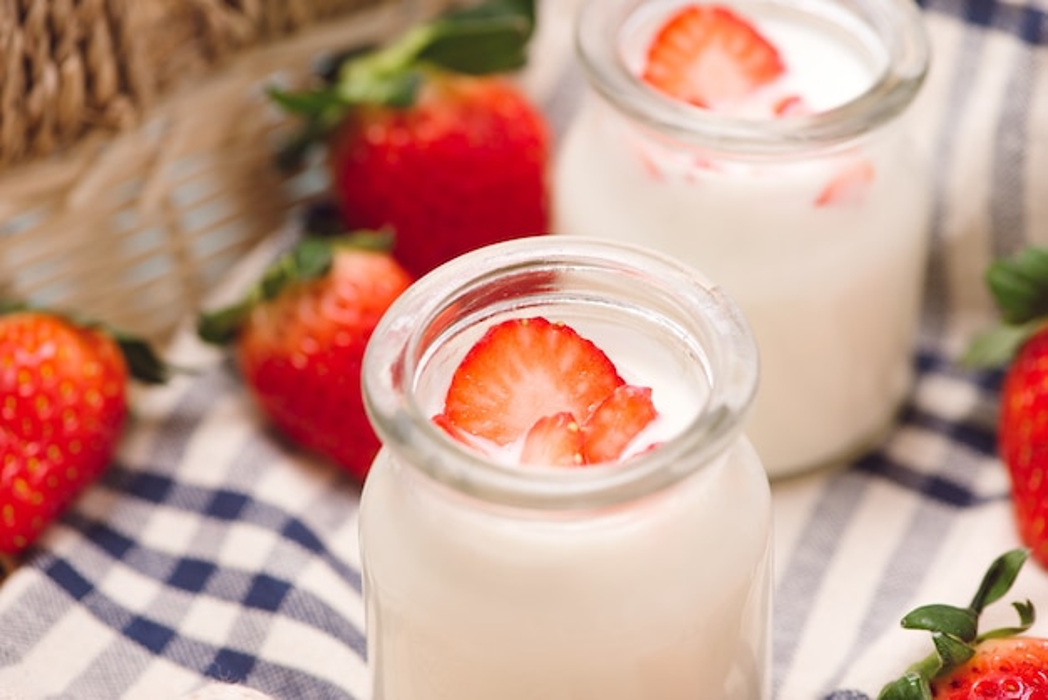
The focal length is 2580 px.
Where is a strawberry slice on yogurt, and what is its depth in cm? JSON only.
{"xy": [543, 397], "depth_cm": 35.9}
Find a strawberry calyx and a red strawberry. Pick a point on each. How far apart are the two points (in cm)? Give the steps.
Strawberry calyx: at (285, 277), depth ≈ 43.6 cm
Red strawberry: at (313, 342), depth ≈ 43.3 cm
Difference across the image ≈ 1.2 cm
Depth difference = 43.6 − 43.3 = 0.3 cm
Total distance = √(difference across the image² + depth difference²) = √(1.2² + 0.3²) = 1.2 cm
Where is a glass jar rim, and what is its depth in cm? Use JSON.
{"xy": [558, 483], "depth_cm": 33.3}
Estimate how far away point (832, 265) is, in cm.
42.0
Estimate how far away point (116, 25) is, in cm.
43.6
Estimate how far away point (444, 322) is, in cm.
36.4
